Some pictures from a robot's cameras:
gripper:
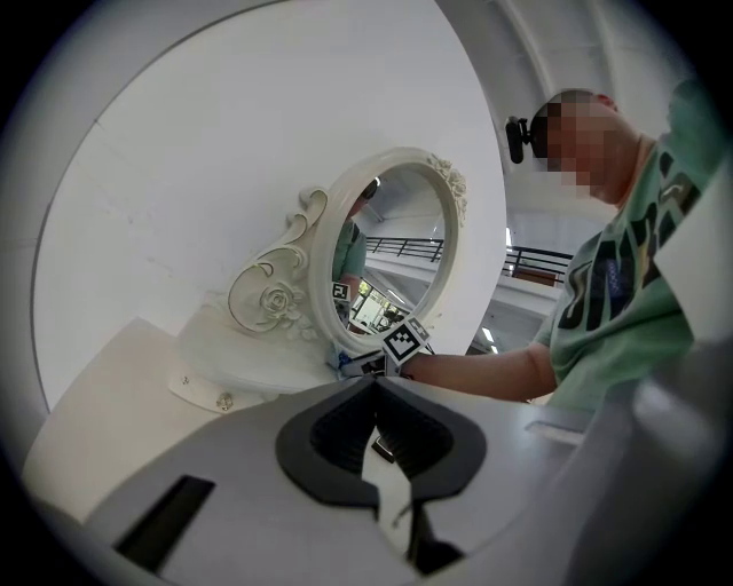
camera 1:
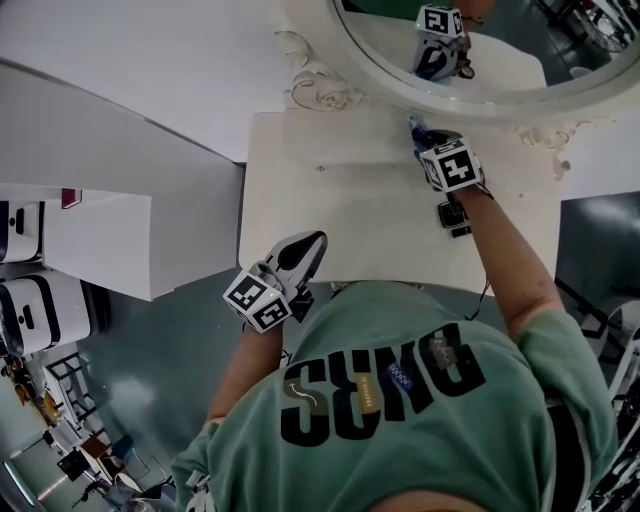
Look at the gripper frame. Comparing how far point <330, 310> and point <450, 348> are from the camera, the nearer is point <330, 310>.
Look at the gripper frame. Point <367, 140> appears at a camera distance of 35 centimeters.
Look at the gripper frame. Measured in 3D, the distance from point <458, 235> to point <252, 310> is 71 centimeters.
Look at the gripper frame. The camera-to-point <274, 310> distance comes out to 30 centimeters.
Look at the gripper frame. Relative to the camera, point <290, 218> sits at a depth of 33 centimeters.
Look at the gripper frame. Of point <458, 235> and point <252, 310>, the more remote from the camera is point <458, 235>.
